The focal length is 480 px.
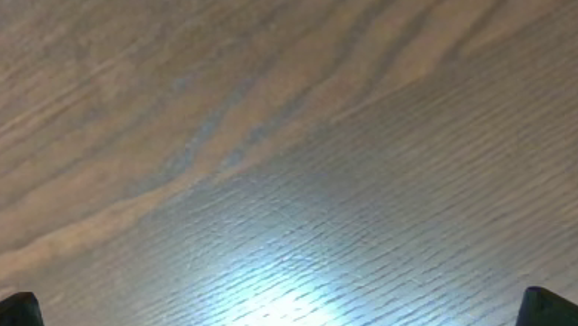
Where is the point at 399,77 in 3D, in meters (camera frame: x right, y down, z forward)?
(0.058, -0.045, 0.254)

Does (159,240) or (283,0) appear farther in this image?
(159,240)

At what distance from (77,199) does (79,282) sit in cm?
5.1

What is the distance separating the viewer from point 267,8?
0.253m

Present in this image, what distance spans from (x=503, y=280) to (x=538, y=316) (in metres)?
0.195

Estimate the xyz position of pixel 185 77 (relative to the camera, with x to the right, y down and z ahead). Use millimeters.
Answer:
(-57, -47, 261)

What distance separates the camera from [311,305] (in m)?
0.278

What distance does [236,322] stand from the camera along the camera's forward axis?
0.283 metres

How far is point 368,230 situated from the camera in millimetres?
269

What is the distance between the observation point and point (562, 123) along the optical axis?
25.3 centimetres

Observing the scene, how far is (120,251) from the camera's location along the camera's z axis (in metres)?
0.281

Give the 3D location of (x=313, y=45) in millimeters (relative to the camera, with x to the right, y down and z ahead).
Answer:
(13, -63, 254)

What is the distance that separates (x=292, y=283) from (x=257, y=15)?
0.493 feet

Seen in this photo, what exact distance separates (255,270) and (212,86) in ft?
0.351

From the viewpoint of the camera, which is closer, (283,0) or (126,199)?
(283,0)

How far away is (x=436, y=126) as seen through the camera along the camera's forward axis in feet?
0.844

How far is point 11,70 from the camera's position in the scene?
0.876 feet

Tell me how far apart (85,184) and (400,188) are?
0.179 metres

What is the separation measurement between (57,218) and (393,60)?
0.212m

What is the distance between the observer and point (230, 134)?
0.265m
